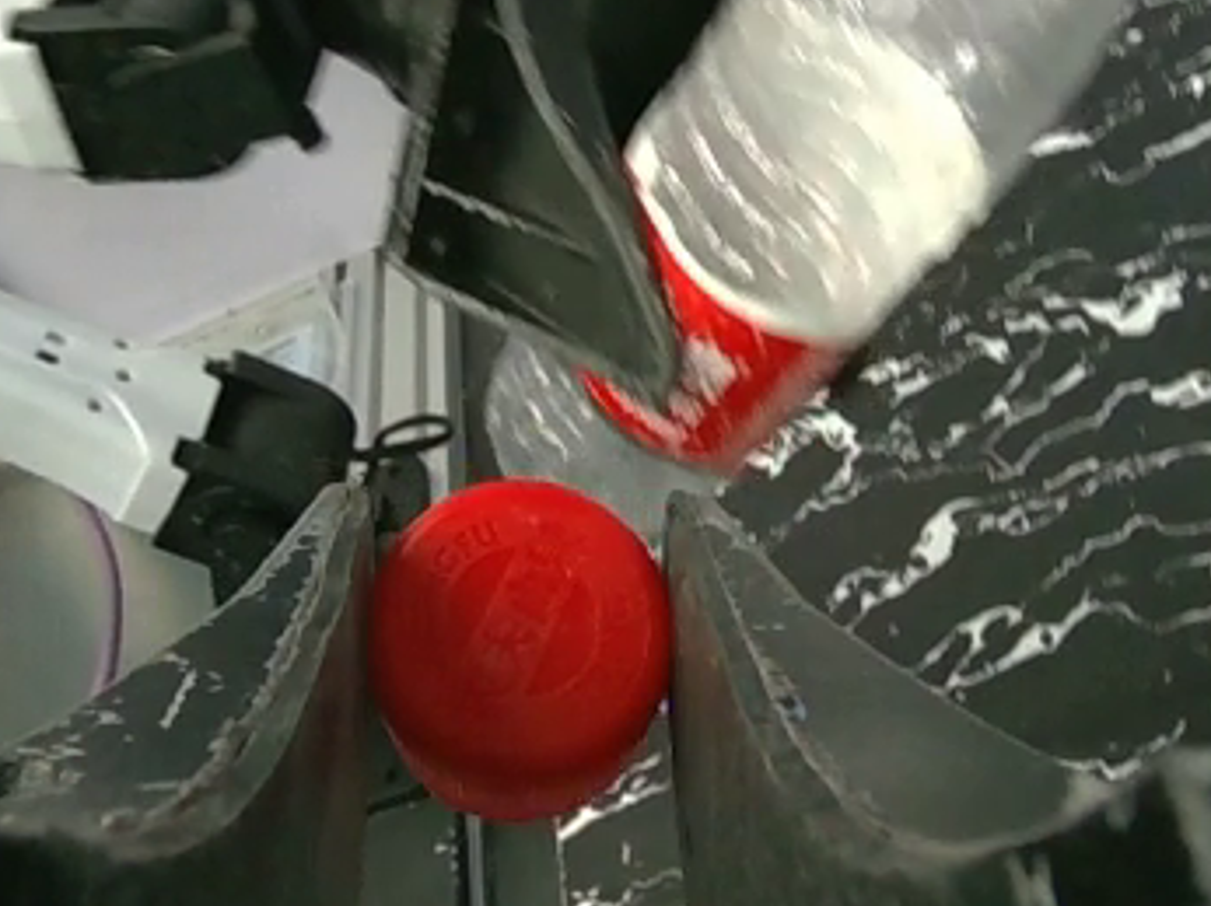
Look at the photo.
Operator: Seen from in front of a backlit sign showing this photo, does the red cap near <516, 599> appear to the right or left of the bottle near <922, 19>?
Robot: Left
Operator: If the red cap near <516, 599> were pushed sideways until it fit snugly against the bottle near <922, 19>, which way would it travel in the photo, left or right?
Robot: Right
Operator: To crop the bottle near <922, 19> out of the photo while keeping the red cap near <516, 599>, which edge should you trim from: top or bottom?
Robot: Top
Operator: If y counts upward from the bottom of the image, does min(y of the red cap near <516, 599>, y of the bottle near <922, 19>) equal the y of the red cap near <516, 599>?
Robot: Yes
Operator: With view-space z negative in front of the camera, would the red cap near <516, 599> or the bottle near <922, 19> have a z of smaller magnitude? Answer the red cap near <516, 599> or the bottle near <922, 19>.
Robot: The red cap
